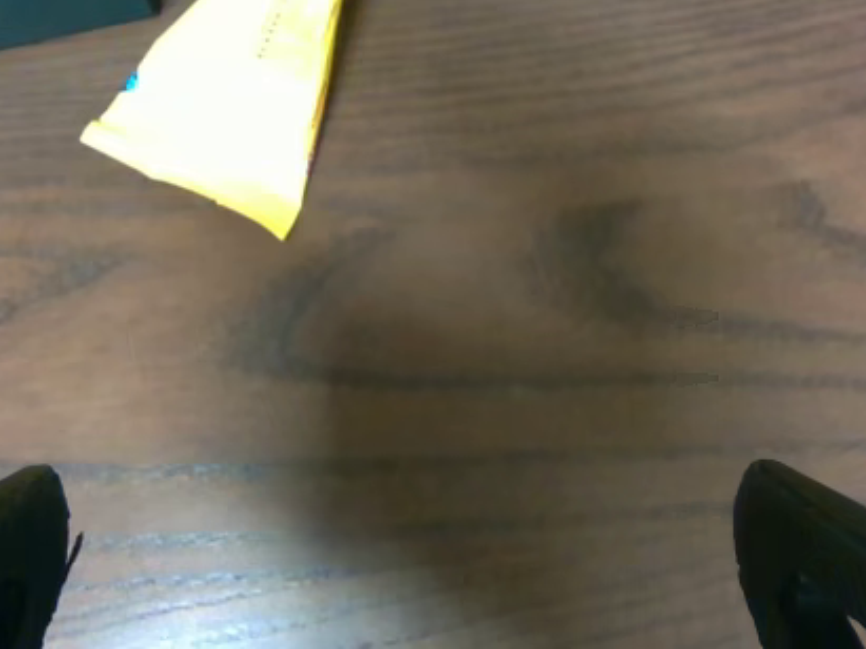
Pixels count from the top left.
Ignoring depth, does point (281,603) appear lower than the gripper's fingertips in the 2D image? yes
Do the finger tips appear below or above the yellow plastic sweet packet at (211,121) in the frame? below
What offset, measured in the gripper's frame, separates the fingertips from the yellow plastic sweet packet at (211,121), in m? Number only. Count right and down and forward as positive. (-0.054, -0.026, 0.131)
